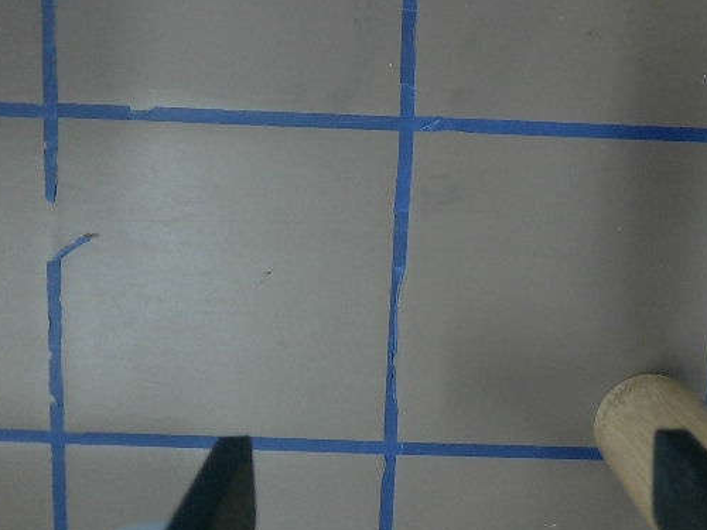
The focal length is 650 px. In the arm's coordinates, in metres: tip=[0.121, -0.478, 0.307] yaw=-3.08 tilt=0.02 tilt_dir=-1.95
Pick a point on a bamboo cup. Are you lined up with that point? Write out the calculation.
Bamboo cup: pixel (693, 445)
Spot straight below the gripper: (414, 260)
Error right in the image ≈ 0.048 m
Error up in the image ≈ 0.012 m, after correcting for the viewing angle (in raw pixels, the point is below the landing spot)
Image right, in the arm's axes = (cos(yaw), sin(yaw)) = (cos(-3.08), sin(-3.08)) = (-0.998, -0.062)
Image up, in the arm's axes = (-sin(yaw), cos(yaw)) = (0.062, -0.998)
Move = error right × image right + error up × image up = 0.048 × (-0.998, -0.062) + 0.012 × (0.062, -0.998) = (-0.047, -0.015) m
New position = tip + move = (0.121, -0.478) + (-0.047, -0.015) = (0.074, -0.493) m
Length of the move = √((-0.047)² + (-0.015)²) = 0.049 m
Lined up (within 0.02 m)? 0.049 ≥ 0.02, so no
